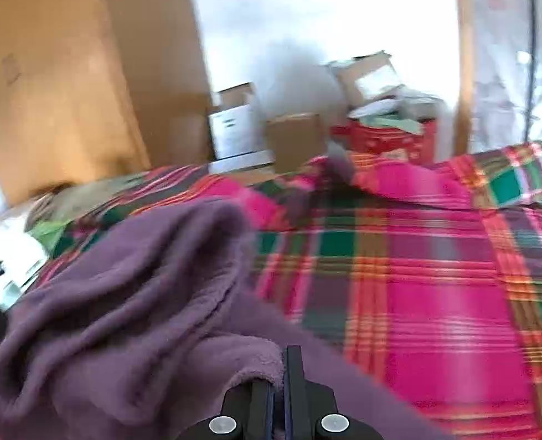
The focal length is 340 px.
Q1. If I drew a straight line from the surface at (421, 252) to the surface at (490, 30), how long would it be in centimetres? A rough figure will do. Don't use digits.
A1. one hundred forty-seven centimetres

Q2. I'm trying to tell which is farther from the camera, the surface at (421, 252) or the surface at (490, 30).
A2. the surface at (490, 30)

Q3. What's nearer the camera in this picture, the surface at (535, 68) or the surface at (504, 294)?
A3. the surface at (504, 294)

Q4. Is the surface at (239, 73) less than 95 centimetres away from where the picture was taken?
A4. no

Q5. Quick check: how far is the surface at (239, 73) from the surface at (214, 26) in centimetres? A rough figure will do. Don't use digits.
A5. twenty-three centimetres

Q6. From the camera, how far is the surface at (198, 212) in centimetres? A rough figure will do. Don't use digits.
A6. eighteen centimetres

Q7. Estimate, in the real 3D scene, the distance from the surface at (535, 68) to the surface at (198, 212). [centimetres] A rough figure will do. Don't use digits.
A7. one hundred seventy-four centimetres

